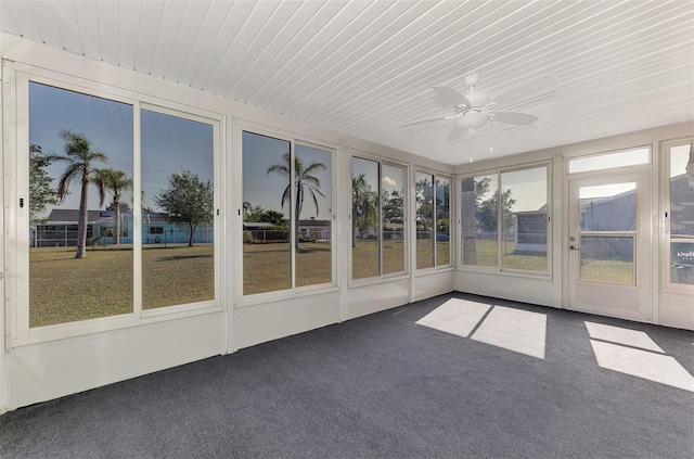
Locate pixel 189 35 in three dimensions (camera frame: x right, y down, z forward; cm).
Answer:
(-118, -145, 218)

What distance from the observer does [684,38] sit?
217 cm

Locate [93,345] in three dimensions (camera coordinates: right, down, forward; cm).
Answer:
(-217, 100, 251)

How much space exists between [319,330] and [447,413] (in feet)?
7.05

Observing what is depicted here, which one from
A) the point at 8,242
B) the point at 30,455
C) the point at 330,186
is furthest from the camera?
the point at 330,186

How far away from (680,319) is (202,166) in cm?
647

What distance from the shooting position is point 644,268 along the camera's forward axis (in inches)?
167

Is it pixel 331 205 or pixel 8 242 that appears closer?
pixel 8 242

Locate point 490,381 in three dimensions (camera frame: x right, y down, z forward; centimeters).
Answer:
(129, 136, 262)

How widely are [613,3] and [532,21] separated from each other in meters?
0.44

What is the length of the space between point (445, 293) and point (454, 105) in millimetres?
4449

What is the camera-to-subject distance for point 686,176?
3.94 m

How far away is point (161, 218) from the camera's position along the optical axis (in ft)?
9.86

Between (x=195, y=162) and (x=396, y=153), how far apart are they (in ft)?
10.8

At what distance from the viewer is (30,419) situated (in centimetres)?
210

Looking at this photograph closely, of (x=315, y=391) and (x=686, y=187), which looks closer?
(x=315, y=391)

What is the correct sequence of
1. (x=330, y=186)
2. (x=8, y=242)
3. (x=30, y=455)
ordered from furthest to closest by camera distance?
(x=330, y=186)
(x=8, y=242)
(x=30, y=455)

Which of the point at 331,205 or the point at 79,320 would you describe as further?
the point at 331,205

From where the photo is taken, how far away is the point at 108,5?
189 centimetres

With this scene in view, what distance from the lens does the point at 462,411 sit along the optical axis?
7.16 feet

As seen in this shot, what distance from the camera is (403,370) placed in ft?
9.29

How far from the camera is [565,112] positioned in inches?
139

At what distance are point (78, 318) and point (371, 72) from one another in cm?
338
